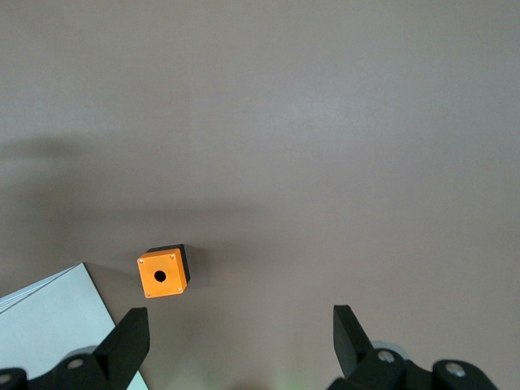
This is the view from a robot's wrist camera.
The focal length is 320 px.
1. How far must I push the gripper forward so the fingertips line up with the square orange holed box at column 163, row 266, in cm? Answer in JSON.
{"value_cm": 39.8}
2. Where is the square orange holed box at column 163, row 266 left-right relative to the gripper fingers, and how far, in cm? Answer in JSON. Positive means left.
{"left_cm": 16.4}
